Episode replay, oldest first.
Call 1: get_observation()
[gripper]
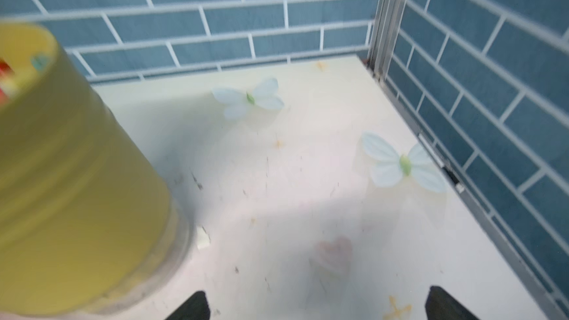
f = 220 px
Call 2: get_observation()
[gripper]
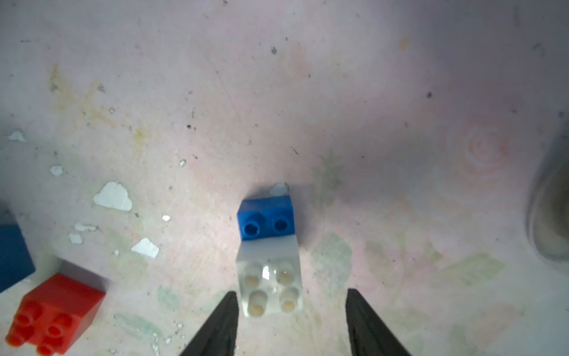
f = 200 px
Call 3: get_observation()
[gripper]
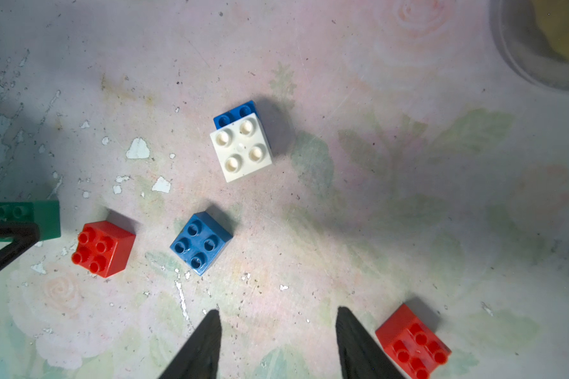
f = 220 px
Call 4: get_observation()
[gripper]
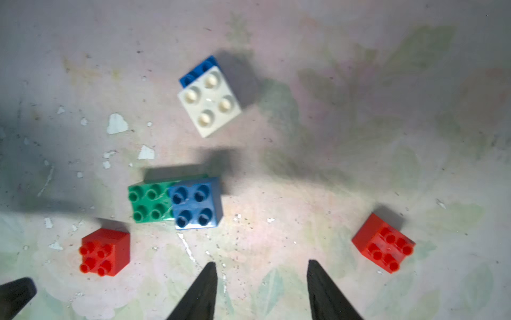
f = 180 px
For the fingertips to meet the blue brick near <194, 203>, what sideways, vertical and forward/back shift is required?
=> Left: 47 mm, then up: 4 mm, then forward: 44 mm
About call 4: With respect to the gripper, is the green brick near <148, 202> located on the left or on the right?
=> Left
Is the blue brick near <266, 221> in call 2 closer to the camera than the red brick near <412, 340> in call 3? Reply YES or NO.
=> YES
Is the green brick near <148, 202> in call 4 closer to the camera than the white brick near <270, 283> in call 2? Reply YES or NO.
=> NO
